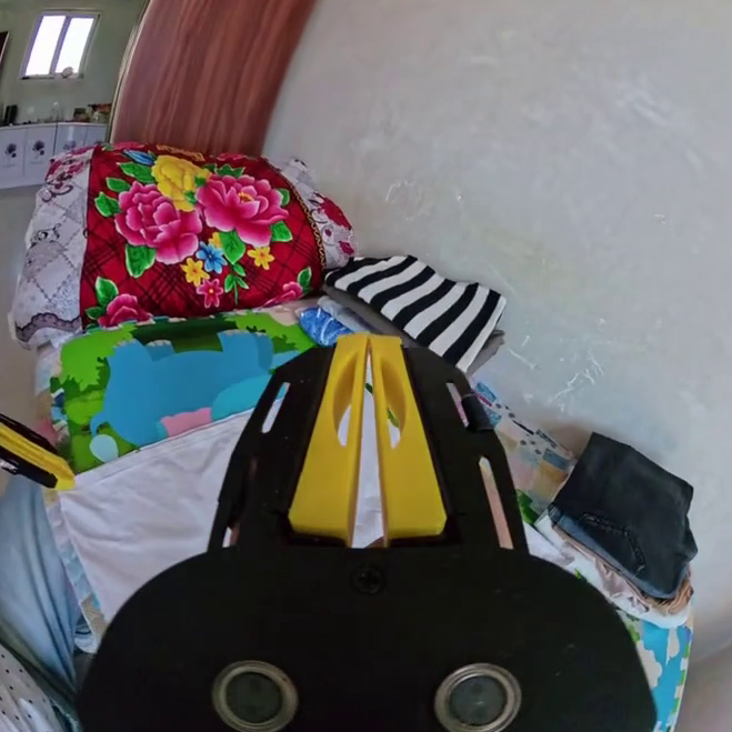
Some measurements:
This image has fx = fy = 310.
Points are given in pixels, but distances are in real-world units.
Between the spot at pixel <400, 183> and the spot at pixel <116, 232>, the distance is one hundred four centimetres.
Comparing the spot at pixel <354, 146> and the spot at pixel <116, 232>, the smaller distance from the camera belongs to the spot at pixel <116, 232>.
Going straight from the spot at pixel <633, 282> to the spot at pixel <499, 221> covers forty-nine centimetres.
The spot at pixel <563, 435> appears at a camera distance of one hundred centimetres.
